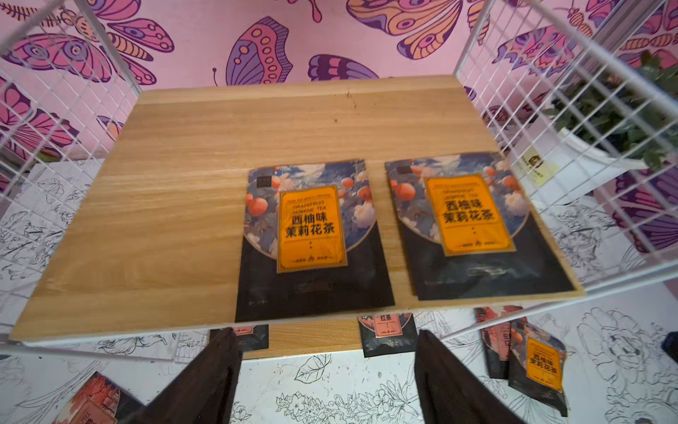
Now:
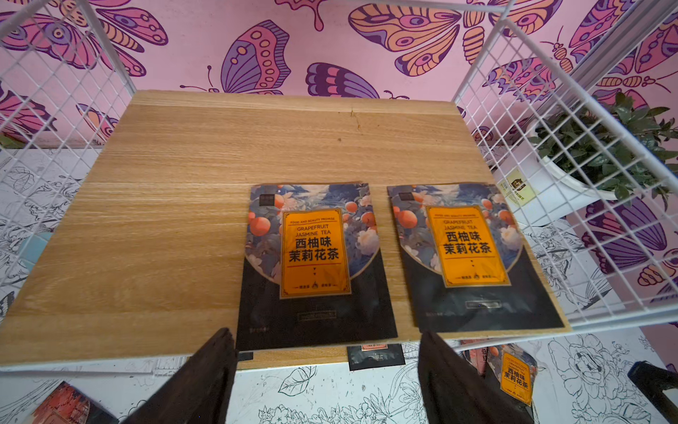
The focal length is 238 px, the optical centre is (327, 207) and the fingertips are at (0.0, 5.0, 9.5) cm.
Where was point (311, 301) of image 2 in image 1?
[307, 274]
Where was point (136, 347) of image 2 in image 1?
[144, 321]
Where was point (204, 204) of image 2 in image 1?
[205, 189]
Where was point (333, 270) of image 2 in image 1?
[329, 243]
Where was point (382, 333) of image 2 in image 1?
[380, 302]
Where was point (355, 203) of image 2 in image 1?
[351, 179]
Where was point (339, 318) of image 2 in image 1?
[335, 289]
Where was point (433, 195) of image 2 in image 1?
[432, 166]
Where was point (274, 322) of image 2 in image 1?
[272, 295]
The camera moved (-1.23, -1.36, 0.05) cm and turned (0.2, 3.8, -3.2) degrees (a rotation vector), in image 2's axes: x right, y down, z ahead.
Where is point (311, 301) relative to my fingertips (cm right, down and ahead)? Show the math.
Match in image 1: (307, 274)
Lens distortion: small
Without the rotation = (307, 274) rotated by (-0.2, -3.8, 3.2) degrees = (287, 274)
Shift in y = 274 - 301 = -27 px
Pixels from centre = 274 - 207 = 67 px
Depth = (focal length * move down - pixels from centre * move ahead) / shift = (238 * (-1.36) - 67 * 0.05) / (-27) = (-323.68 - 3.35) / (-27) = -327.03 / (-27) = 12.1 cm
Right of the camera ~ -0.9 cm
Down from the camera ~ 4.5 cm
From the fingertips = (right, down, depth) - fingertips = (-0.9, 4.5, 12.1) - (0.0, 5.0, 9.5) = (-0.9, -0.5, 2.6) cm
Between the fingers? no
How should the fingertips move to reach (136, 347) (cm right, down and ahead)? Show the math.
Match in image 1: (144, 321)
Lens distortion: small
Without the rotation = (144, 321) rotated by (-0.2, -3.8, 3.2) degrees = (111, 317)
Shift in y = 317 - 347 = -30 px
Pixels from centre = 317 - 207 = 110 px
Depth = (focal length * move down - pixels from centre * move ahead) / shift = (238 * (-1.36) - 110 * 0.05) / (-30) = (-323.68 - 5.5) / (-30) = -329.18 / (-30) = 11.0 cm
Right of the camera ~ -8.9 cm
Down from the camera ~ 6.1 cm
From the fingertips = (right, down, depth) - fingertips = (-8.9, 6.1, 11.0) - (0.0, 5.0, 9.5) = (-8.9, 1.1, 1.5) cm
Between the fingers? no
